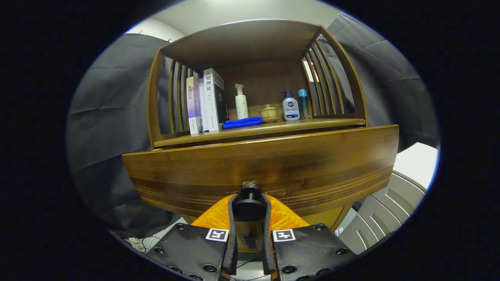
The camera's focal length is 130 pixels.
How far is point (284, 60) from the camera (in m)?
0.497
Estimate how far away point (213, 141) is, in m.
0.256
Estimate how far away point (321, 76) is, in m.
0.358
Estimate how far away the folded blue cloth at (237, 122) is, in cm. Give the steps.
Actual size ~ 13.7 cm
Opposite edges: (223, 125), (263, 119)
Size in the image = sqrt((263 - 223)**2 + (125 - 119)**2) = 40 px
Distance = focal length * actual size / size in the image = 130 * 13.7 / 40 = 44.5 cm
